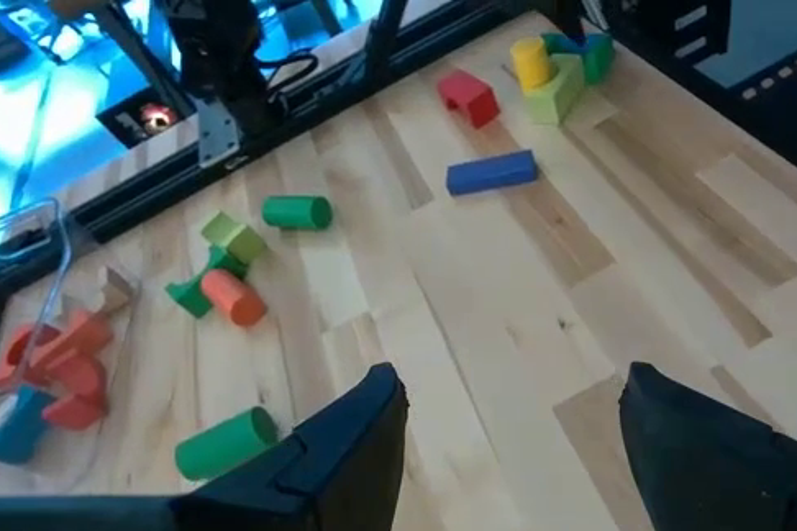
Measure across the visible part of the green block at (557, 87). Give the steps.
Physical size: about 6.7 cm
Edges: (534, 121), (580, 57)
Apparent size = sqrt((580 - 534)^2 + (121 - 57)^2) = 79 px
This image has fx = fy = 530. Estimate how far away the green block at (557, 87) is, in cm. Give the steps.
Distance from the camera = focal length * physical size / apparent size = 530 * 6.7 / 79 = 44.9 cm
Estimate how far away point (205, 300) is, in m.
0.474
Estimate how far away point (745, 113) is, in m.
0.406
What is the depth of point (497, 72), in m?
0.546
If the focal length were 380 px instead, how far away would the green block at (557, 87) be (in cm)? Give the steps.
Distance from the camera = focal length * physical size / apparent size = 380 * 6.7 / 79 = 32.2 cm
